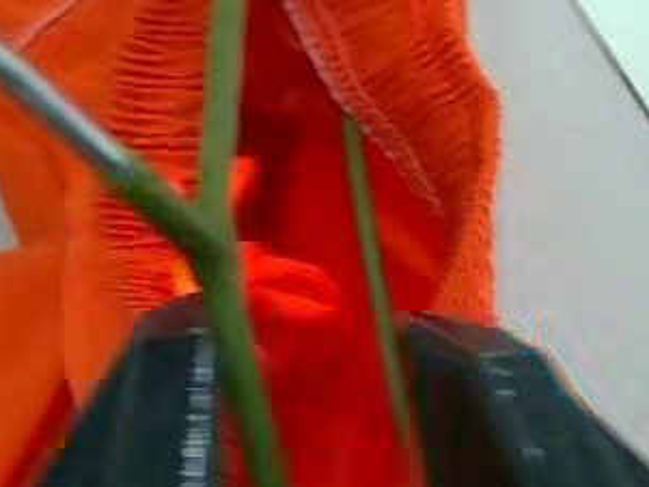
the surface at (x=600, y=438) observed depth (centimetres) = 7.1
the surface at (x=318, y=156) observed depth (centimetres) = 15.2
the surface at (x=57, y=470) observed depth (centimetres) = 6.4
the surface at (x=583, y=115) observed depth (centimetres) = 36.6
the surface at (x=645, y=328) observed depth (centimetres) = 34.5
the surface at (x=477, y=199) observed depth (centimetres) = 13.8
